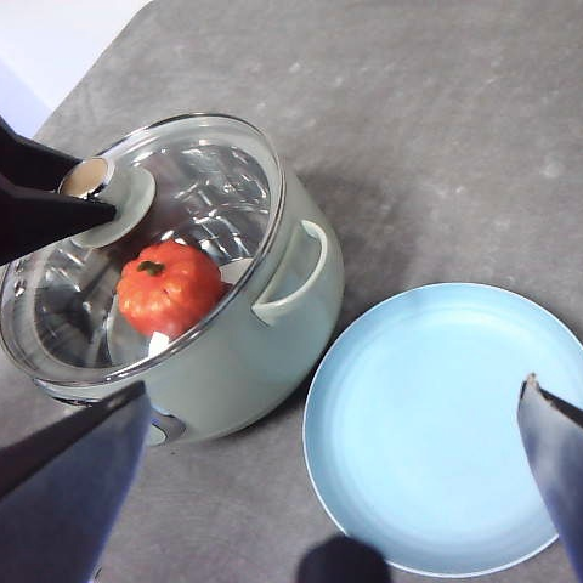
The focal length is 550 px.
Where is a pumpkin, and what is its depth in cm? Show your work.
Location: (167, 287)
Edge pixels: (128, 321), (206, 256)
Span in the image = √((206 − 128)² + (321 − 256)²) = 102 px
Physical span ≈ 7.5 cm
Distance from the camera = focal length × physical span / span in the image = 550 × 7.5 / 102 = 40.4 cm
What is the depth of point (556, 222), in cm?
43.3
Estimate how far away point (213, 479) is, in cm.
42.5
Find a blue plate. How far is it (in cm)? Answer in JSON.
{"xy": [452, 425], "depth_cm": 37.5}
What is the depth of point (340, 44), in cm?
67.0
